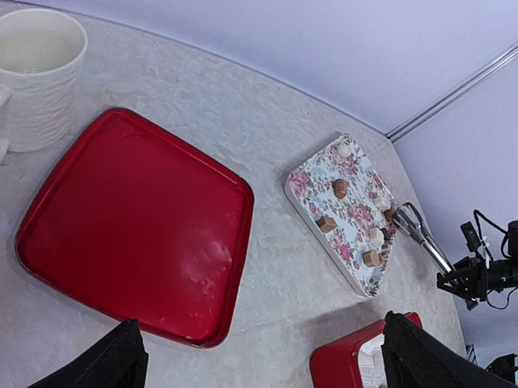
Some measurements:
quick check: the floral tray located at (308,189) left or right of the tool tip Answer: Right.
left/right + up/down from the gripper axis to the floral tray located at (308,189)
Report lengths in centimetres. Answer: Right 7.1 centimetres; down 8.5 centimetres.
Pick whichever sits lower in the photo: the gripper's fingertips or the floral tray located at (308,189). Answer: The gripper's fingertips.
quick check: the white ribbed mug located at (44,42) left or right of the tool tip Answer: Left.
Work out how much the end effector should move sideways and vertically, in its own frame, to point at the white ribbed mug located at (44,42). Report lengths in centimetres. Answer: Left 18.8 centimetres; up 13.0 centimetres.
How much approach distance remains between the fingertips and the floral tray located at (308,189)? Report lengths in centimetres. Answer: Roughly 30.6 centimetres.
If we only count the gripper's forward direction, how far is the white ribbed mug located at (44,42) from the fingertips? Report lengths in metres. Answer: Roughly 0.153 metres.
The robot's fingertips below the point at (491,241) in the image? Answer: Yes.
